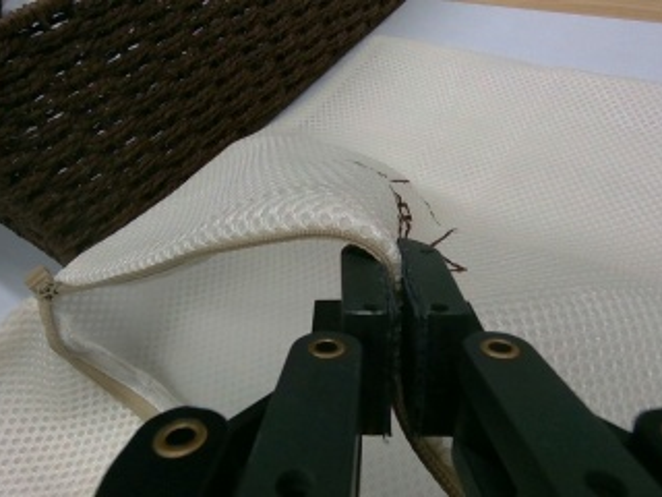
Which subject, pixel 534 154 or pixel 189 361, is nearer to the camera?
pixel 189 361

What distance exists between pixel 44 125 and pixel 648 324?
0.868ft

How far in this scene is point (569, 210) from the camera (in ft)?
0.724

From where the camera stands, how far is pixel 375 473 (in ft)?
0.509

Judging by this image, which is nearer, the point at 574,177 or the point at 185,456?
the point at 185,456

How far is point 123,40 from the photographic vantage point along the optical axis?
221 mm

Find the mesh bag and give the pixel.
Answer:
[584,156]

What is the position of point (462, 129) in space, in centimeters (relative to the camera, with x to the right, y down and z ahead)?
(8.1, -7.4, 27.4)

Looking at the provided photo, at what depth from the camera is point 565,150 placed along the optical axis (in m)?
0.246

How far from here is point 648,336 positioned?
15.4 cm

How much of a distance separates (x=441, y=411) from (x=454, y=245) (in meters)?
0.150

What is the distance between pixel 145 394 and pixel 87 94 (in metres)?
0.145

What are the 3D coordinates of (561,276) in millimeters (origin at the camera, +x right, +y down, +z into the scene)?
(100, 12, 190)

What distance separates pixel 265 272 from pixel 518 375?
6.27 inches

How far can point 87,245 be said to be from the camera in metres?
0.246

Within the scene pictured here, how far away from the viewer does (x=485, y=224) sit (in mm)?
225

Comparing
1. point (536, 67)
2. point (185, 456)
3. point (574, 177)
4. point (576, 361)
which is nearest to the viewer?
point (185, 456)

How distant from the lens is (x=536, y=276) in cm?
19.2
